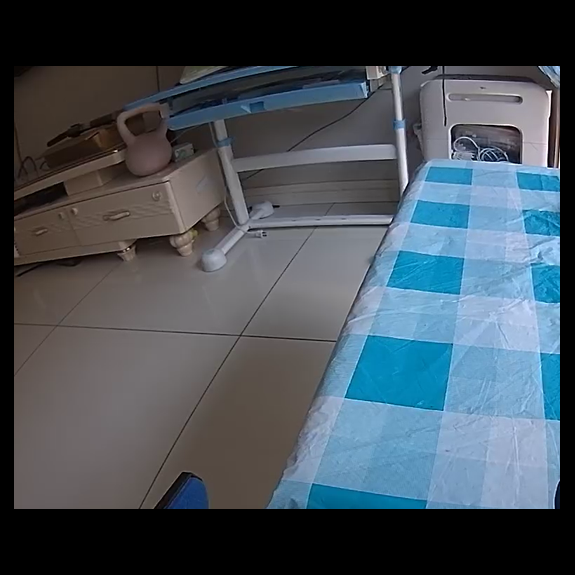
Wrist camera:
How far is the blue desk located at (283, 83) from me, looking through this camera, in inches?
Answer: 40.9 in
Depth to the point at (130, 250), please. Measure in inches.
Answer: 63.8 in
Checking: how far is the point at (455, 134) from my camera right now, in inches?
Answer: 43.6 in
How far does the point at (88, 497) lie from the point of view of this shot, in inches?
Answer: 29.0 in
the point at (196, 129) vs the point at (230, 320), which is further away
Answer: the point at (196, 129)
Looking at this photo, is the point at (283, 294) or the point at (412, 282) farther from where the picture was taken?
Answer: the point at (283, 294)
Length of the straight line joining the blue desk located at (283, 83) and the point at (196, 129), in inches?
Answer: 22.9 in
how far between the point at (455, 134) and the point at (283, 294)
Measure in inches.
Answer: 25.9 in
